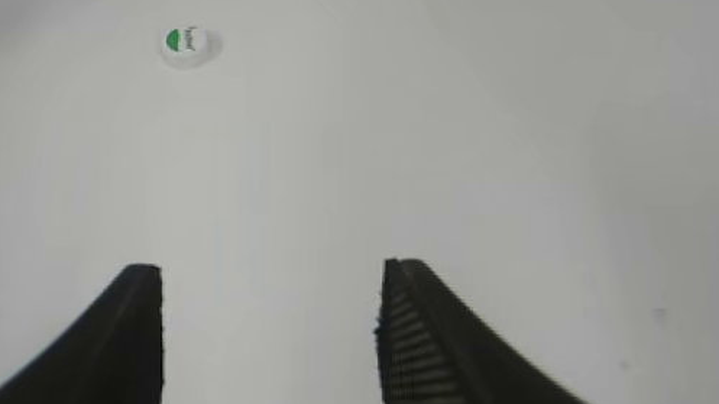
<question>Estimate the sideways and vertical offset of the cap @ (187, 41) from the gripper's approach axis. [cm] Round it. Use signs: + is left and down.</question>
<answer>5, 5</answer>
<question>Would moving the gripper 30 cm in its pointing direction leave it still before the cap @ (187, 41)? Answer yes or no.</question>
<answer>Yes.</answer>
